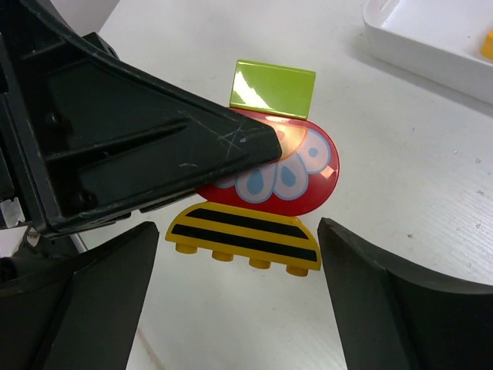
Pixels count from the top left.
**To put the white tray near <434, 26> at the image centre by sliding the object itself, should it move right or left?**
left

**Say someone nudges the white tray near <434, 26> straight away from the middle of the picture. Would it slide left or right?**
right

